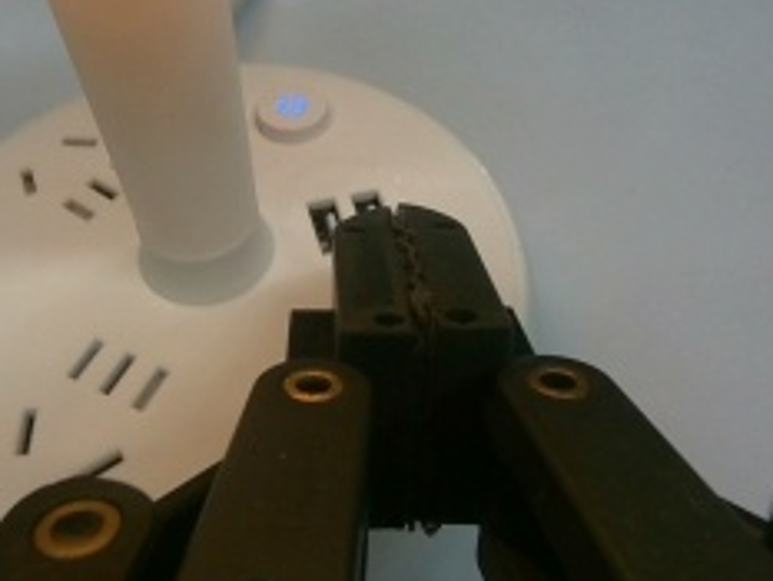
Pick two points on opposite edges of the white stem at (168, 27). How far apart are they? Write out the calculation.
Physical size ≈ 2.1 cm
Opposite edges: (74, 65), (229, 4)
Size in the image = √((229 − 74)² + (65 − 4)²) = 167 px
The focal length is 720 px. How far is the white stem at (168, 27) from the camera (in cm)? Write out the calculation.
Distance from the camera = focal length × physical size / size in the image = 720 × 2.1 / 167 = 9.1 cm
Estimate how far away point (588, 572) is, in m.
0.055
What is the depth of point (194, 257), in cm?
11.9
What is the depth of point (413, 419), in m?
0.080
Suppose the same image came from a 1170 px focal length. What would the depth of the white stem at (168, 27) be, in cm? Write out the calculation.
Distance from the camera = focal length × physical size / size in the image = 1170 × 2.1 / 167 = 14.7 cm
